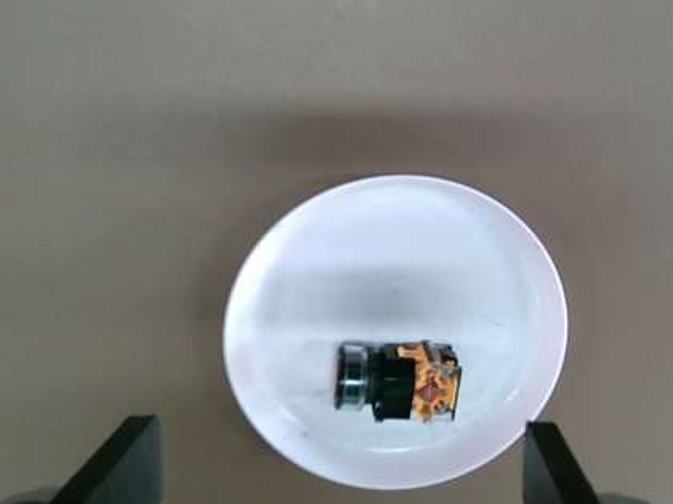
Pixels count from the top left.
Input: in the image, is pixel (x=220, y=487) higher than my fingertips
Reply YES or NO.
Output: NO
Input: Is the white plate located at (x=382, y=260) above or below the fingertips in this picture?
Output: Above
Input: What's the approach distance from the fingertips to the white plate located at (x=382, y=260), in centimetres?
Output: About 17.8 centimetres
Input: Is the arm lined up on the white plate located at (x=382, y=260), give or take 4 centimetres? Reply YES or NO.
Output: YES
